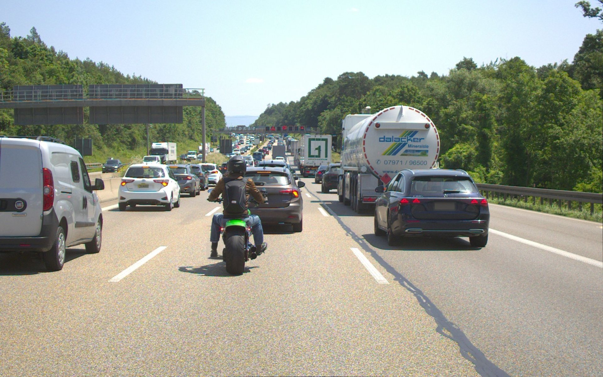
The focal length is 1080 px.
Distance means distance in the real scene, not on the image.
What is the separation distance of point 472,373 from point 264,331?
2.42 metres

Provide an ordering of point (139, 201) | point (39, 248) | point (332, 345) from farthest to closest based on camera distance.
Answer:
point (139, 201) > point (39, 248) > point (332, 345)

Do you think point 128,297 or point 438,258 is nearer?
point 128,297

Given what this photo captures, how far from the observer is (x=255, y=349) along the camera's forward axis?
8.95 metres

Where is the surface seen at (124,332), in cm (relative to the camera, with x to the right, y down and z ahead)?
(-160, 134, 981)

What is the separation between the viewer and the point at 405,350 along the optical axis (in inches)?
353

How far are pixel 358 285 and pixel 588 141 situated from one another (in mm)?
54200

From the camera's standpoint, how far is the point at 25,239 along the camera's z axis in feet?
47.1

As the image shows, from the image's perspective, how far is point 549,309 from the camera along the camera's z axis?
1157cm

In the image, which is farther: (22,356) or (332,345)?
(332,345)

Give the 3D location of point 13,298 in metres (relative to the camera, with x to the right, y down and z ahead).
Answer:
(-3.22, 1.28, 12.14)

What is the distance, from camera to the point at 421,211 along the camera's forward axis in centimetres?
1947

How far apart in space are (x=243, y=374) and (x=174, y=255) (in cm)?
1023

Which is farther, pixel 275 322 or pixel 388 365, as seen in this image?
pixel 275 322

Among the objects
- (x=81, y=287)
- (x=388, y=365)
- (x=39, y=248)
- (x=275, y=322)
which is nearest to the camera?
(x=388, y=365)

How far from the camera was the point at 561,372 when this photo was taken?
802cm

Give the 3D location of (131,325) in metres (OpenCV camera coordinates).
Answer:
(-1.60, 1.33, 10.24)

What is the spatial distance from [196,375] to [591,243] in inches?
602

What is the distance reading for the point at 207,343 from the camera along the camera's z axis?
928cm

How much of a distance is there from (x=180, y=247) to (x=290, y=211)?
4548mm

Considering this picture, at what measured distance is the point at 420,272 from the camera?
15.6 metres

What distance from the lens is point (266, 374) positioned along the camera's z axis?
7865 millimetres

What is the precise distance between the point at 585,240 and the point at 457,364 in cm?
1501
